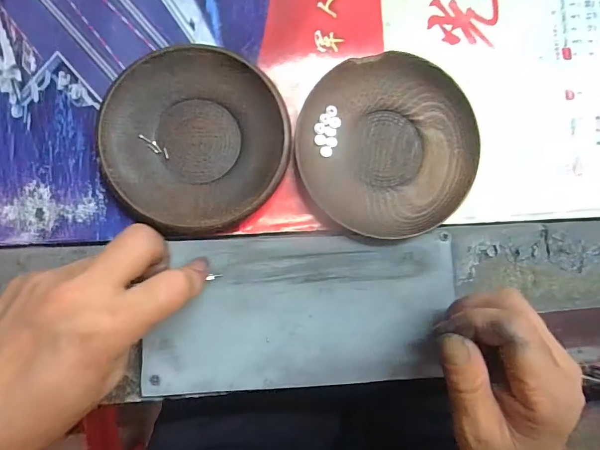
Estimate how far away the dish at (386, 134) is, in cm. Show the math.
Edge pixels: (386, 51), (386, 239)
True size ≈ 12.2 cm
Size in pixels = 239 - 51 = 188 px
Focal length ≈ 390 px
Distance from the camera = focal length * true size / size in pixels = 390 * 12.2 / 188 = 25.3 cm
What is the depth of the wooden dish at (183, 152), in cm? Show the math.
Edge pixels: (96, 140), (290, 140)
True size ≈ 12.2 cm
Size in pixels = 290 - 96 = 194 px
Distance from the camera = focal length * true size / size in pixels = 390 * 12.2 / 194 = 24.5 cm
